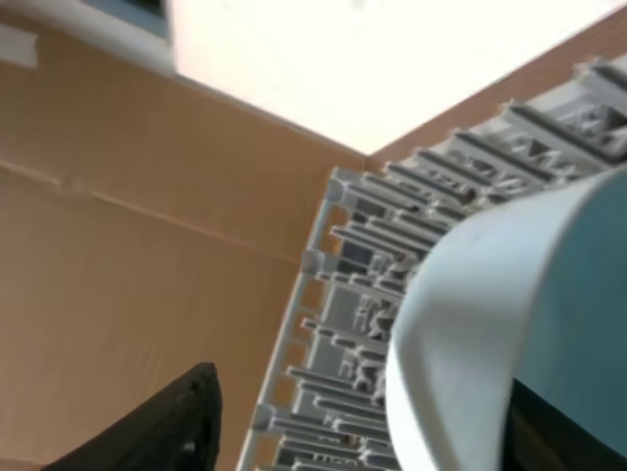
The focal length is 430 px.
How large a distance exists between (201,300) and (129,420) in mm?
641

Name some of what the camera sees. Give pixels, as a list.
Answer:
- bowl (579, 288)

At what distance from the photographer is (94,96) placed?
66.2 centimetres

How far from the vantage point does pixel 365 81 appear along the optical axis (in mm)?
544

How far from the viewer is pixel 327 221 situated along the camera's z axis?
0.542m

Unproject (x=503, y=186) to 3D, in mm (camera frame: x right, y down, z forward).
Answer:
(155, -40, 334)

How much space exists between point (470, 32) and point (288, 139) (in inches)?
15.80

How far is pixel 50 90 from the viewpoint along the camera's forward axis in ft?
2.121

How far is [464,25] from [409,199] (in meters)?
0.173

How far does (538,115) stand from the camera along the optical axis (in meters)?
0.231

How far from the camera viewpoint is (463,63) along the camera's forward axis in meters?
0.440

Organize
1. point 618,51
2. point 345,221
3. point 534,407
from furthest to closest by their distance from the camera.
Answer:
point 345,221 → point 618,51 → point 534,407

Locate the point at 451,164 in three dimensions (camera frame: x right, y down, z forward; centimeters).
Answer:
(11.3, -5.9, 34.1)

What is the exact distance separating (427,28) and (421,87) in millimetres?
111

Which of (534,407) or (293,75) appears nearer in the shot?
(534,407)

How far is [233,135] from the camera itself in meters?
0.716

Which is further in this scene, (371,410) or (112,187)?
(112,187)

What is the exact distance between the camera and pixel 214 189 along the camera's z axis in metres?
0.703
